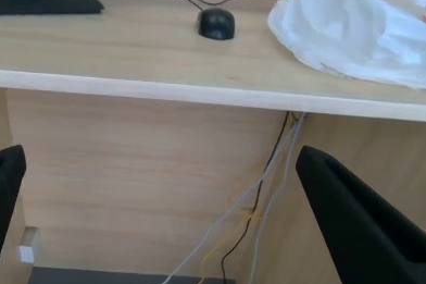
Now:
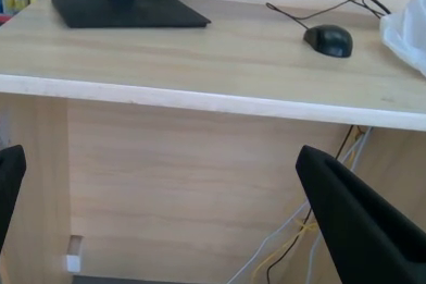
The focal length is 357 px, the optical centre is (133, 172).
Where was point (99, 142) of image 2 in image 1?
[39, 132]
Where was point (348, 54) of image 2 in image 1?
[230, 37]
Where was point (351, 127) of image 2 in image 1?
[286, 115]
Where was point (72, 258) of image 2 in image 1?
[25, 249]
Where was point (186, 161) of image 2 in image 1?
[128, 151]
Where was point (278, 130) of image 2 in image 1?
[216, 119]
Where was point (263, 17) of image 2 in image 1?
[173, 5]
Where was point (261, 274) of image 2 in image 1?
[214, 264]
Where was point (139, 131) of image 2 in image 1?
[77, 121]
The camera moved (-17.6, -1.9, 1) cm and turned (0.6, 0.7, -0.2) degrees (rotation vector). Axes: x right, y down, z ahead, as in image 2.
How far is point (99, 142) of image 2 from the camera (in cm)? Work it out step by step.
Same point in image 1: (39, 132)
Lens distortion: small
Corrected for the turn = (39, 132) rotated by (-0.6, -0.7, 0.2) degrees = (35, 135)
Parallax in x = 35 - 99 = -64 px
Pixels from centre = 35 - 133 = -98 px
Depth = (focal length · move right - pixels from centre · move ahead) / parallax = (357 · (-17.6) - (-98) · 1) / (-64) = (-6283.2 - (-98)) / (-64) = -6185.2 / (-64) = 96.6 cm
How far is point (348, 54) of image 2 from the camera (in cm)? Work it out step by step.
Same point in image 1: (230, 37)
Lens distortion: too large to triangulate
Depth ≈ 51.3 cm
